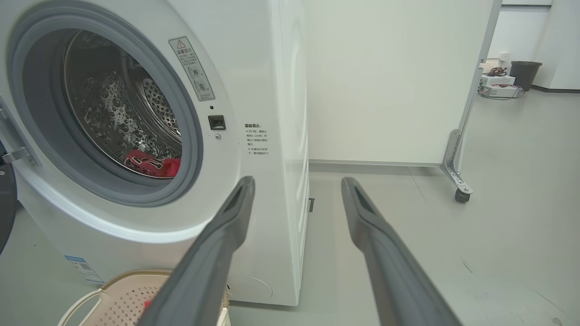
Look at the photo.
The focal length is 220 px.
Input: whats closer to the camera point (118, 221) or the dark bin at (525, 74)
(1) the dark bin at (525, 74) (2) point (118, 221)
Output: (2) point (118, 221)
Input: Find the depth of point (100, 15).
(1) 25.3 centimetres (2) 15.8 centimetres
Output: (1) 25.3 centimetres
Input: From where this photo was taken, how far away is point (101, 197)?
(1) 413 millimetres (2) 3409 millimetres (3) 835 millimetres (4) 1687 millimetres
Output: (1) 413 millimetres
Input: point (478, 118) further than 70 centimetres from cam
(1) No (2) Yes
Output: (2) Yes
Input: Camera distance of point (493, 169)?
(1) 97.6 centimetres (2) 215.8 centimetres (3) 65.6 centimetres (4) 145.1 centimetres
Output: (1) 97.6 centimetres
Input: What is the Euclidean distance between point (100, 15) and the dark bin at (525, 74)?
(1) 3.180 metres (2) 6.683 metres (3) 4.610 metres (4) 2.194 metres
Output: (1) 3.180 metres
